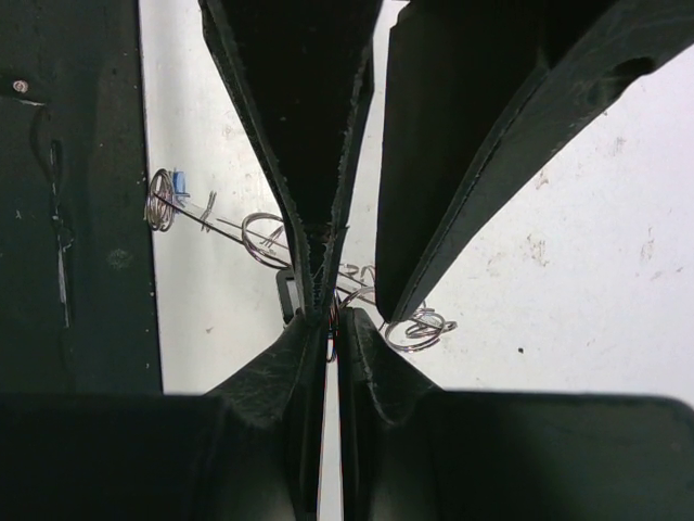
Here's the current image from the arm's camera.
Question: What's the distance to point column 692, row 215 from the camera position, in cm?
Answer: Roughly 52.1 centimeters.

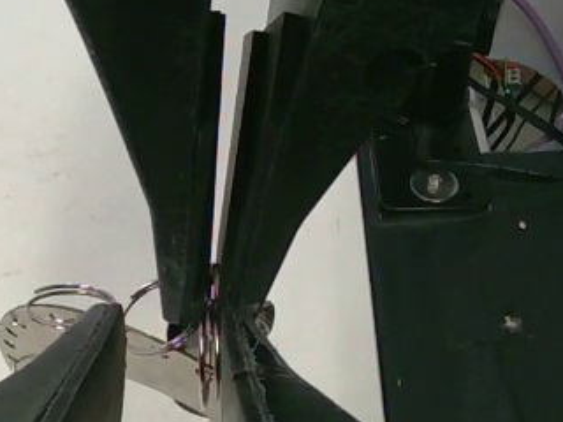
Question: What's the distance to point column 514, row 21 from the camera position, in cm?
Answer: Roughly 62.7 centimeters.

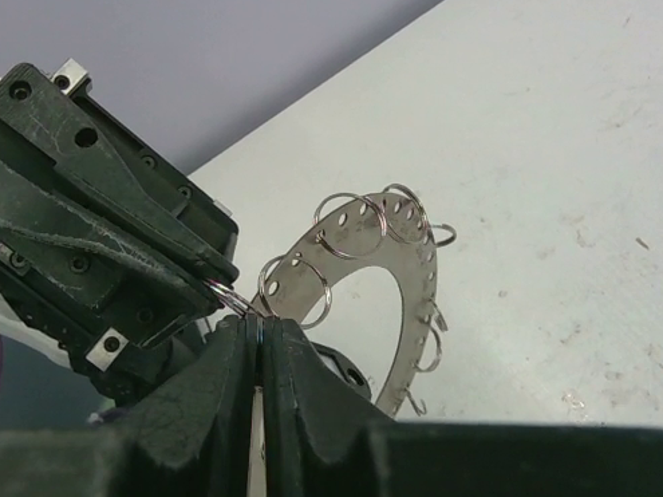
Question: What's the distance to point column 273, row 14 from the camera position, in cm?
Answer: Roughly 65.4 centimeters.

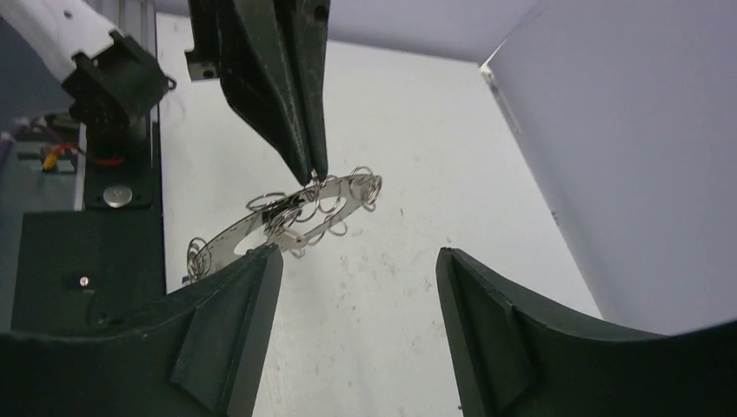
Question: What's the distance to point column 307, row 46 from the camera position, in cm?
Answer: Roughly 18.1 centimeters.

